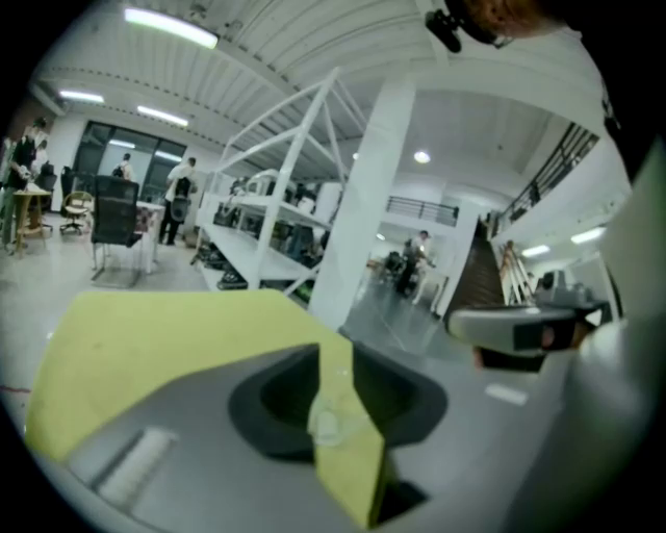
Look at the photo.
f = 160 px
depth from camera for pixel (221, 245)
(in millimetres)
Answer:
around 1153 mm
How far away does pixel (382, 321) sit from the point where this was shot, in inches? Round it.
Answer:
around 62 in
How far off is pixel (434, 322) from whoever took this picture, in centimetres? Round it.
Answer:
around 202 cm
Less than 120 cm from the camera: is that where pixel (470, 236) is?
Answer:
no
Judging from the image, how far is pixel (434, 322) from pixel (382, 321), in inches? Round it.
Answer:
around 43 in
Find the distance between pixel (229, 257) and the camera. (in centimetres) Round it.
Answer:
around 98 cm
